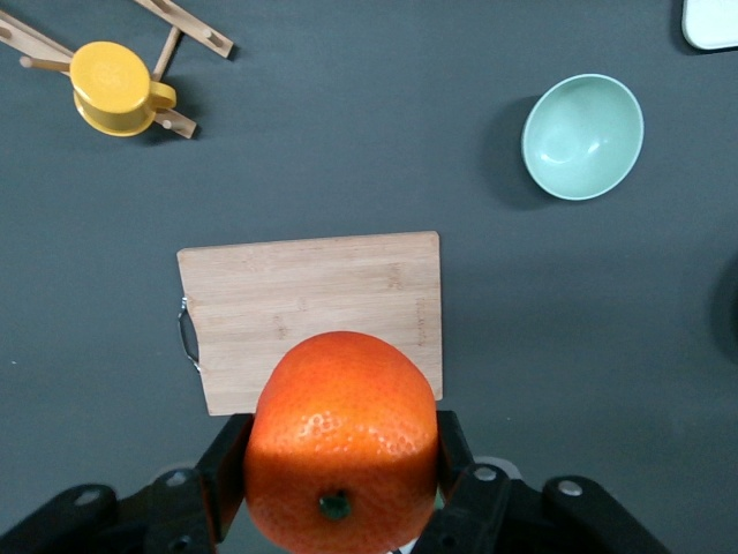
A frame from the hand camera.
I'm trying to figure out if pixel 262,184 or the orange at 339,432 is closer to the camera. Which?
The orange at 339,432.

From this vantage point, how far off is pixel 612,517?
About 9.5 cm.

how far away is pixel 89,89 from the camera in this shot
About 41.0 cm.

Report the depth value at pixel 363,357.
About 14.8 cm.

Pixel 397,135 or pixel 446,381: which one is nearer the camera?
Pixel 397,135.

Camera distance of pixel 494,323?
About 60.5 cm.

